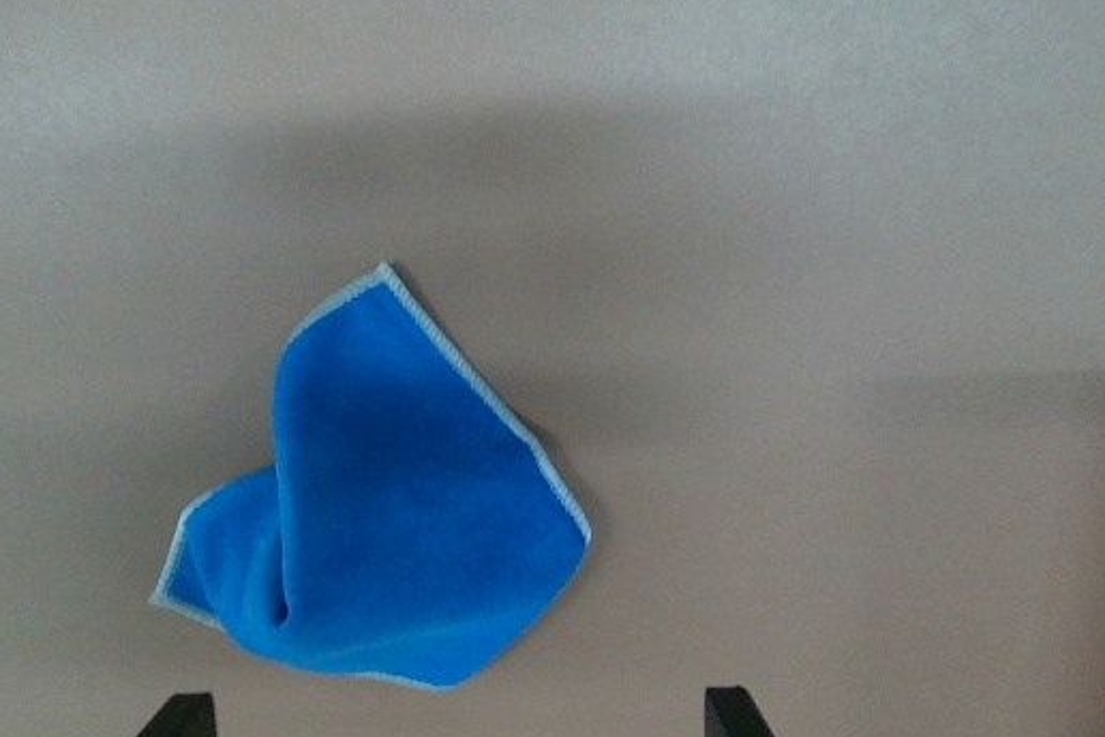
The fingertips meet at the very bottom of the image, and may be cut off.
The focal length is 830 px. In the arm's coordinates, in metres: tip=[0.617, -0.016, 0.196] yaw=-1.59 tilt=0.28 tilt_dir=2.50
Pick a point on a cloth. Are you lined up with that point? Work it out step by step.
Cloth: at (412, 534)
Spot straight below the gripper: (565, 381)
Offset right in the picture ≈ -0.056 m
Offset up in the picture ≈ -0.048 m
Picture right, in the arm's axes = (cos(yaw), sin(yaw)) = (cos(-1.59), sin(-1.59)) = (-0.019, -1.000)
Picture up, in the arm's axes = (-sin(yaw), cos(yaw)) = (1.000, -0.019)
Move = offset right × picture right + offset up × picture up = -0.056 × (-0.019, -1.000) + (-0.048) × (1.000, -0.019) = (-0.047, 0.057) m
New position = tip + move = (0.617, -0.016) + (-0.047, 0.057) = (0.570, 0.041) m
Distance to move = √((-0.047)² + 0.057²) = 0.074 m
Lined up (within 0.02 m)? 0.074 ≥ 0.02, so no
